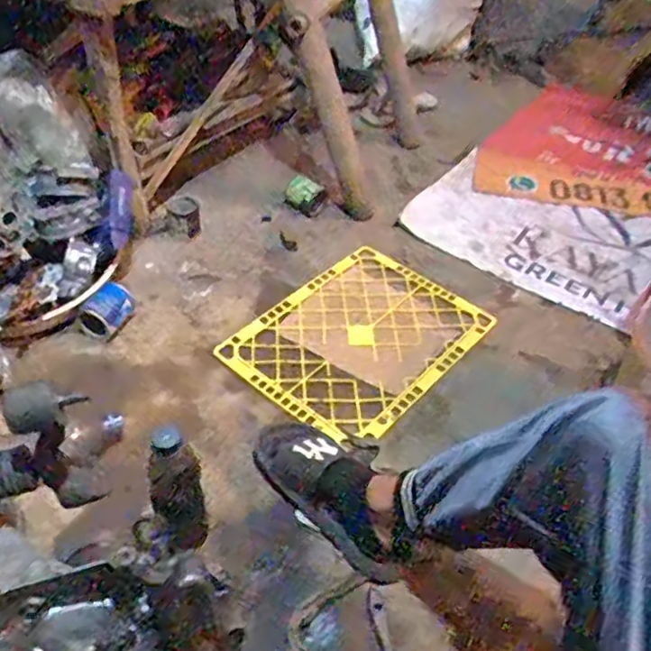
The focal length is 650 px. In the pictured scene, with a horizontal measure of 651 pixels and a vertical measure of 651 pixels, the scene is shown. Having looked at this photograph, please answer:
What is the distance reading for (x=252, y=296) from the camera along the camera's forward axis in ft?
3.934

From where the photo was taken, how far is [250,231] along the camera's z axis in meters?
1.299

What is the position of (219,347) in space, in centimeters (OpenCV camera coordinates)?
(-18.6, 3.9, 114.6)

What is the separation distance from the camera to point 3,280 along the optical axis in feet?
3.689

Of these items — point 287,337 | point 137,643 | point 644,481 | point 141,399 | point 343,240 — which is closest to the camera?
point 137,643

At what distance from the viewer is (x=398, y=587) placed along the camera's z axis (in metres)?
0.843

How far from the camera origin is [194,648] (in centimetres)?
47.1

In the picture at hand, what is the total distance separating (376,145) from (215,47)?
0.375m

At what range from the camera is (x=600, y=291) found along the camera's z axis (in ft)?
4.291

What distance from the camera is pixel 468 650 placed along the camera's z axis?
787 millimetres

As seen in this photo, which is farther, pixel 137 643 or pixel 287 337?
pixel 287 337

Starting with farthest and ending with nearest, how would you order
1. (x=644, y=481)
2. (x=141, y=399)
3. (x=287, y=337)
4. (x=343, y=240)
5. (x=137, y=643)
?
(x=343, y=240), (x=287, y=337), (x=141, y=399), (x=644, y=481), (x=137, y=643)

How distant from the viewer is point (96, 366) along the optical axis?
43.06 inches

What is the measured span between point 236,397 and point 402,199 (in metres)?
0.593

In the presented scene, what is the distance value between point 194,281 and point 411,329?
420 mm

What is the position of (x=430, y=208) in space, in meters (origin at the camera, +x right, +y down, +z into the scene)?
(0.220, -0.244, 1.364)

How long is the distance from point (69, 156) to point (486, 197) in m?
0.843

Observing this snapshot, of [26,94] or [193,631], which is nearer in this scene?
[193,631]

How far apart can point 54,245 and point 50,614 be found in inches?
33.06

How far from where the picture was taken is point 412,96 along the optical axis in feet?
6.134

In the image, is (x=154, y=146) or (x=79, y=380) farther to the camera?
(x=154, y=146)

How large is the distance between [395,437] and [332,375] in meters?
0.151

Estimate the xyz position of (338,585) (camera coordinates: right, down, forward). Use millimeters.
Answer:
(17, 335, 840)
